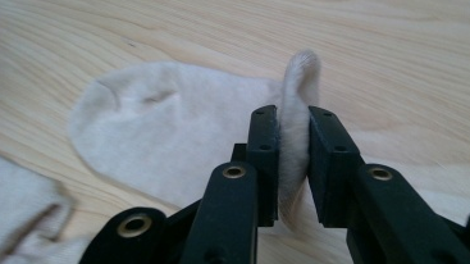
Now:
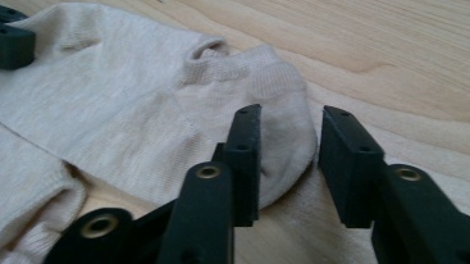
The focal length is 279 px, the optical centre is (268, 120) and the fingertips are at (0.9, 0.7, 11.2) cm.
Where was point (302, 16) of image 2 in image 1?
[249, 52]
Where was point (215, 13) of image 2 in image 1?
[178, 53]
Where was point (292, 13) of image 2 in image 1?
[241, 51]
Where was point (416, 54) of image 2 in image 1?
[336, 79]
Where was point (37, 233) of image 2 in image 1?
[33, 240]
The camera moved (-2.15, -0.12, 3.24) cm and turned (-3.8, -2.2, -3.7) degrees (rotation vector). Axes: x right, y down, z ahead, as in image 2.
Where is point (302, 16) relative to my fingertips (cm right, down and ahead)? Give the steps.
Same point in image 1: (249, 52)
Lens distortion: small
Without the rotation = (249, 52) rotated by (3.8, 2.2, 3.7) degrees = (265, 31)
Shift in x = 265 - 302 = -37 px
Pixels from centre = 265 - 268 = -3 px
Depth = (focal length * move right - pixels from centre * move ahead) / shift = (279 * (-2.15) - (-3) * 3.24) / (-37) = (-599.85 - (-9.72)) / (-37) = -590.13 / (-37) = 15.9 cm
Right of the camera = (x - centre x) * depth / focal length = (302 - 268) * 15.9 / 279 = 1.9 cm
Down from the camera = (y - centre y) * depth / focal length = (16 - 120) * 15.9 / 279 = -5.9 cm
From the fingertips = (right, down, depth) - fingertips = (1.9, -5.9, 15.9) - (0.9, 0.7, 11.2) = (1.0, -6.6, 4.7) cm
Would the fingertips close on that exact spot? no
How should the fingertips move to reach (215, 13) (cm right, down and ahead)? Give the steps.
Same point in image 1: (178, 53)
Lens distortion: small
Without the rotation = (178, 53) rotated by (3.8, 2.2, 3.7) degrees = (193, 29)
Shift in x = 193 - 215 = -22 px
Pixels from centre = 193 - 268 = -75 px
Depth = (focal length * move right - pixels from centre * move ahead) / shift = (279 * (-2.15) - (-75) * 3.24) / (-22) = (-599.85 - (-243)) / (-22) = -356.85 / (-22) = 16.2 cm
Right of the camera = (x - centre x) * depth / focal length = (215 - 268) * 16.2 / 279 = -3.1 cm
Down from the camera = (y - centre y) * depth / focal length = (13 - 120) * 16.2 / 279 = -6.2 cm
From the fingertips = (right, down, depth) - fingertips = (-3.1, -6.2, 16.2) - (0.9, 0.7, 11.2) = (-4.0, -6.9, 5.0) cm
Would the fingertips close on that exact spot? no
